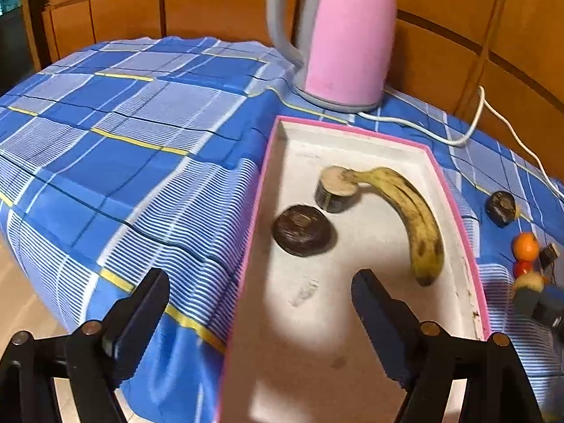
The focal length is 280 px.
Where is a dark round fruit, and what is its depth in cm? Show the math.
Pixel: (302, 230)
Edges: (285, 210), (320, 252)
Size in pixels = sqrt((320 - 285)^2 + (252 - 210)^2) = 55 px
Actual size: about 4.0 cm
Distance = focal length * actual size / size in pixels = 280 * 4.0 / 55 = 20.4 cm
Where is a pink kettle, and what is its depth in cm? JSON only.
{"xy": [340, 56], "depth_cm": 31.0}
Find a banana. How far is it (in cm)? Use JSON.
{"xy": [391, 185], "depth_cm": 22.4}
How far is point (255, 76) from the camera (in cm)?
41.0
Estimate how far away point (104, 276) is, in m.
0.179
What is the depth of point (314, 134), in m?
0.296
